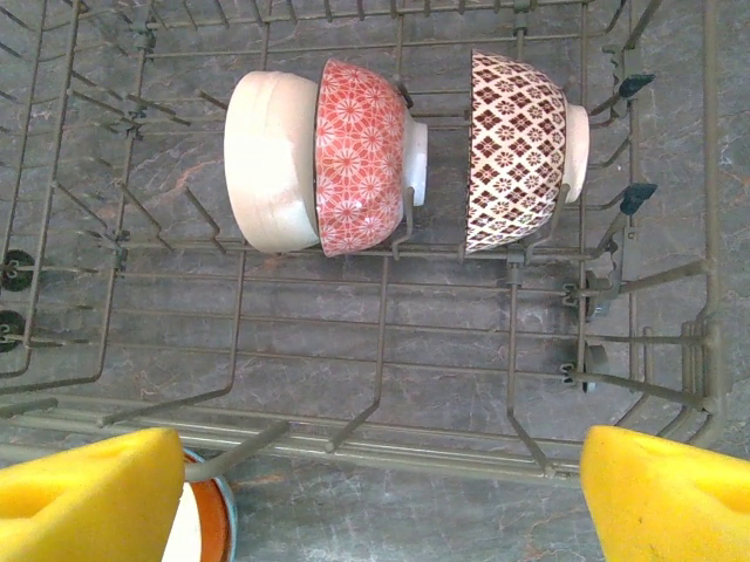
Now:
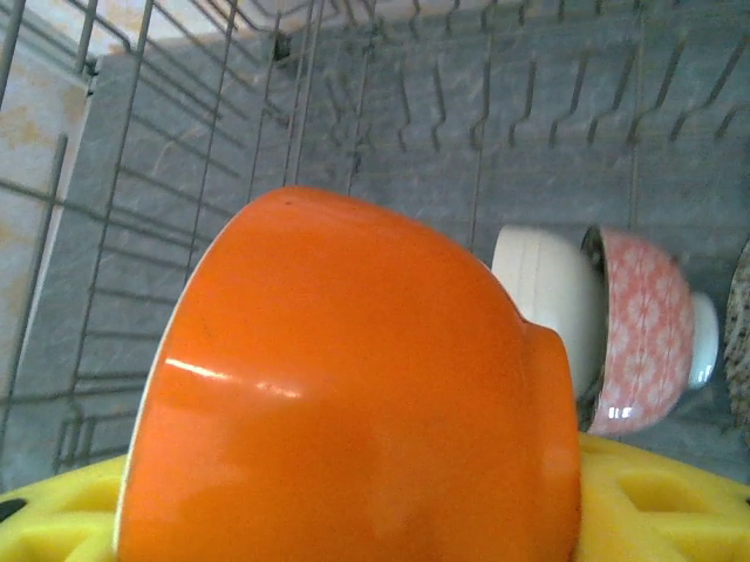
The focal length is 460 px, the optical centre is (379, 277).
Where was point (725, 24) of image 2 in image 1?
out of view
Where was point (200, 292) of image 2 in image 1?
moved
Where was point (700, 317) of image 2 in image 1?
[411, 132]
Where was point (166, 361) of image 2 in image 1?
moved
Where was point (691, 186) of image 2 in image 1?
[455, 66]
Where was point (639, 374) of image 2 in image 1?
[347, 167]
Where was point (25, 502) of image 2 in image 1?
on the gripper
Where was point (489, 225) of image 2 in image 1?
hidden
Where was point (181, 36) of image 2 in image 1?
out of view
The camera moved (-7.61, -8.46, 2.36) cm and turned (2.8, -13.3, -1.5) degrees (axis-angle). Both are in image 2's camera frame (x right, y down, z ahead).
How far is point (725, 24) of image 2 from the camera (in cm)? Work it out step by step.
Same point in image 1: out of view, so can't triangulate
Depth ≈ 34.0 cm
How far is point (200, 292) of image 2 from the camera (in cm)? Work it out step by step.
Same point in image 1: it moved, so can't triangulate
Depth ≈ 6.5 cm
